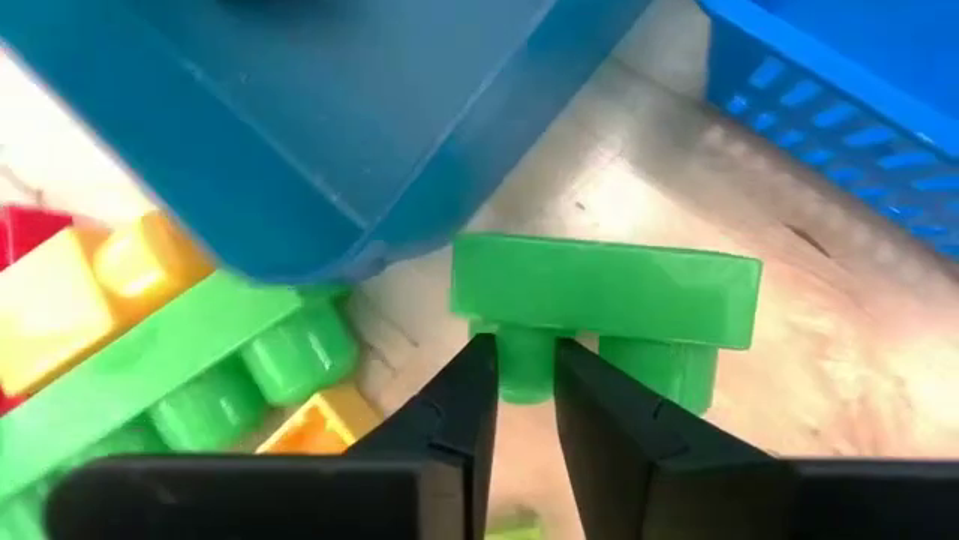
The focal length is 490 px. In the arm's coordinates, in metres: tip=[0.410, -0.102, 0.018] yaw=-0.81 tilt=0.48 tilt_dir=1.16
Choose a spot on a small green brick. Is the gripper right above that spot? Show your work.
Small green brick: at (607, 291)
Spot straight below the gripper: (527, 356)
Error right in the picture ≈ 0.017 m
Error up in the picture ≈ 0.014 m
Picture right, in the arm's axes = (cos(yaw), sin(yaw)) = (cos(-0.81), sin(-0.81)) = (0.689, -0.724)
Picture up, in the arm's axes = (-sin(yaw), cos(yaw)) = (0.724, 0.689)
Move = error right × picture right + error up × picture up = 0.017 × (0.689, -0.724) + 0.014 × (0.724, 0.689) = (0.022, -0.003) m
New position = tip + move = (0.410, -0.102) + (0.022, -0.003) = (0.432, -0.105) m
Length of the move = √(0.022² + (-0.003)²) = 0.022 m
Lined up (within 0.02 m)? 0.022 ≥ 0.02, so no
